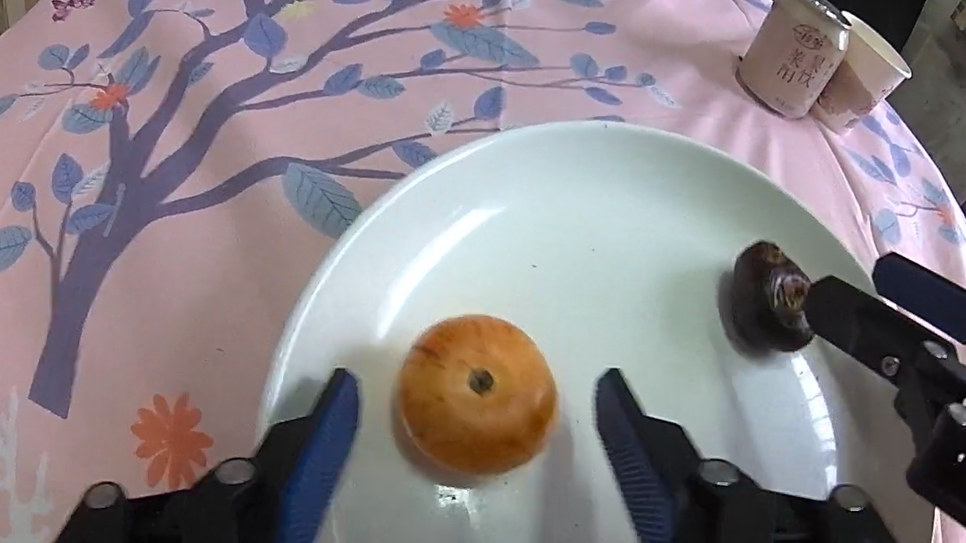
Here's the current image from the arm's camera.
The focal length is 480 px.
The width across the large yellow-orange fruit works out to 4.2 centimetres.
The camera is separated from the paper cup by 27.8 centimetres.
The large yellow-orange fruit sits 11.7 centimetres from the camera.
